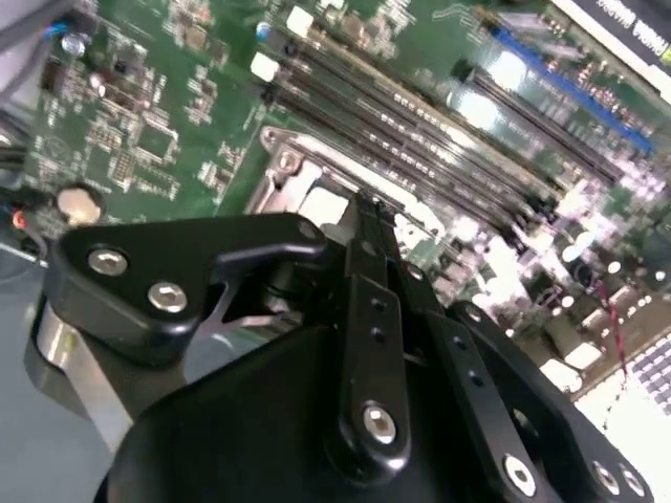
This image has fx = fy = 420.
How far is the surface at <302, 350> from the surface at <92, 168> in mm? Approx. 172 mm
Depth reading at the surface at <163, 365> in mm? Approx. 72 mm
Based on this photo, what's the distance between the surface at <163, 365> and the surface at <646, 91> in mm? Approx. 138 mm
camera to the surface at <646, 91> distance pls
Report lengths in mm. Approx. 113 mm
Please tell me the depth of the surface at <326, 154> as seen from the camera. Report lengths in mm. Approx. 191 mm
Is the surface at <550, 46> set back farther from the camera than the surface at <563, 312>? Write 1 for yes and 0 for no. 0
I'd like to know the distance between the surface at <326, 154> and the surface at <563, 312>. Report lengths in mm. Approx. 166 mm
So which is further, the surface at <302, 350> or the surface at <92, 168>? The surface at <92, 168>
